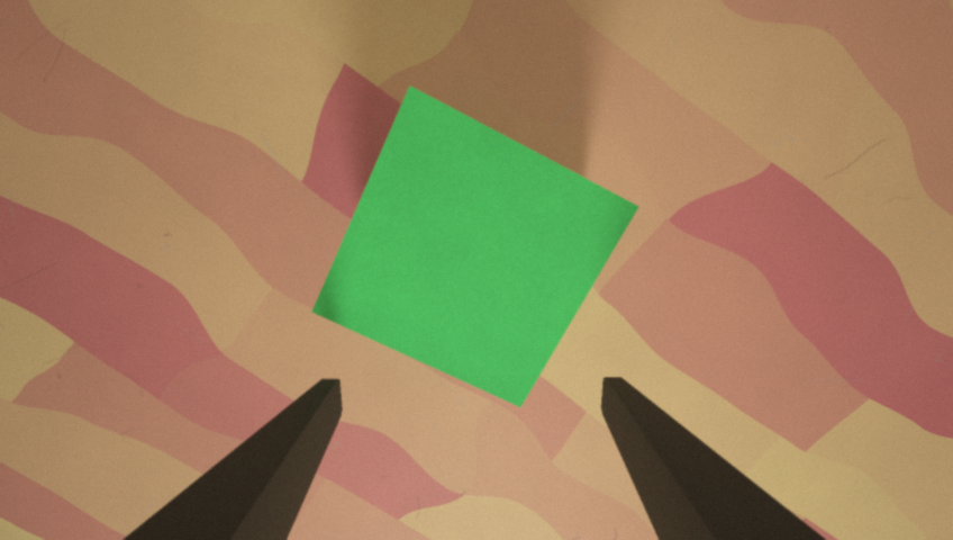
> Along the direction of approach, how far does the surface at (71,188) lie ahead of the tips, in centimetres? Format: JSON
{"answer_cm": 6}
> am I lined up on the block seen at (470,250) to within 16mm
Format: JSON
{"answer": false}
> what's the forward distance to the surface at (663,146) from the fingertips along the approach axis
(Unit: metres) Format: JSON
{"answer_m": 0.06}
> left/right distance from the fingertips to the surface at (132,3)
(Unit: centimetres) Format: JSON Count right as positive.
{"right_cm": -10}
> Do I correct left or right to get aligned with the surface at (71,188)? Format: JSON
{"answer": "left"}
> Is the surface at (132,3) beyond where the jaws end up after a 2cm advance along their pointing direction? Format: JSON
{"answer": true}
